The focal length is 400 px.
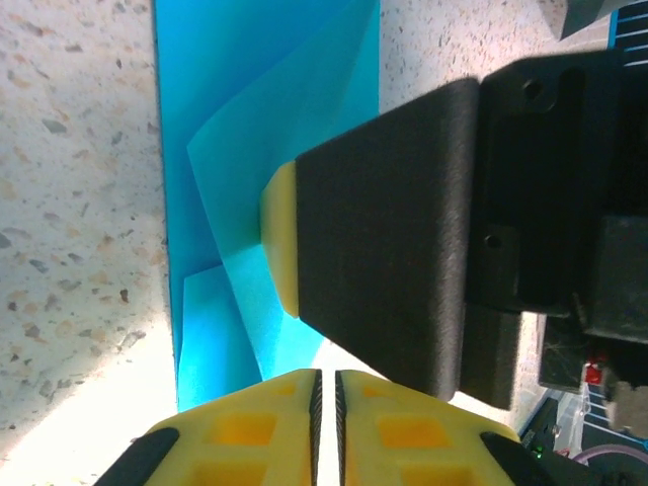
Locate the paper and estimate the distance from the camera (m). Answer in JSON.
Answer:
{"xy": [252, 123], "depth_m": 0.121}

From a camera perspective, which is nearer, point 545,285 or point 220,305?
point 545,285

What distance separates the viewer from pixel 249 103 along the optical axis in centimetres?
12.0

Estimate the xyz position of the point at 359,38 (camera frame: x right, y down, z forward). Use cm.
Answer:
(1.4, -7.9, 15.2)

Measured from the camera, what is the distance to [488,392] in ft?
0.249

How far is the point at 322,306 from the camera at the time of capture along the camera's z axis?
85 mm

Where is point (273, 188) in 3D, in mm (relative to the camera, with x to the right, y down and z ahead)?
(-12, -13, 95)

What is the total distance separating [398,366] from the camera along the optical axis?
7.8 cm

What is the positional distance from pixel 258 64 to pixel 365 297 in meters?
0.083

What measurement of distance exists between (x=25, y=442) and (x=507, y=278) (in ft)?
0.359

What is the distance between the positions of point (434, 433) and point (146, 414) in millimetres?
81

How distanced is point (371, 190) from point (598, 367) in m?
0.060

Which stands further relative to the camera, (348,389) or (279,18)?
(279,18)

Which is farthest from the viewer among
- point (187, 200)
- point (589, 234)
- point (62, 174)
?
point (187, 200)

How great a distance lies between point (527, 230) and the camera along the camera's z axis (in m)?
0.069

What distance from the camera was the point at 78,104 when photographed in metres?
0.088

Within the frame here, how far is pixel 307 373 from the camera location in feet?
0.281

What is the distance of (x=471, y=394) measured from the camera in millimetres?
78
